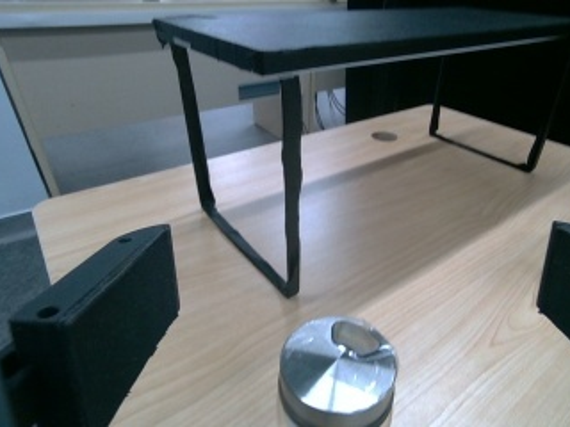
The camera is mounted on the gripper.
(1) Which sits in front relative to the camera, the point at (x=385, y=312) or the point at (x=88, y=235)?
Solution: The point at (x=385, y=312)
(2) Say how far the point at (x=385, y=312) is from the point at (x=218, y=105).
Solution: 160.7cm
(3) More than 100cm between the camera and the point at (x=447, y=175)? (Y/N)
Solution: N
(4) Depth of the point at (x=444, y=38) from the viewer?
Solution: 31.9cm
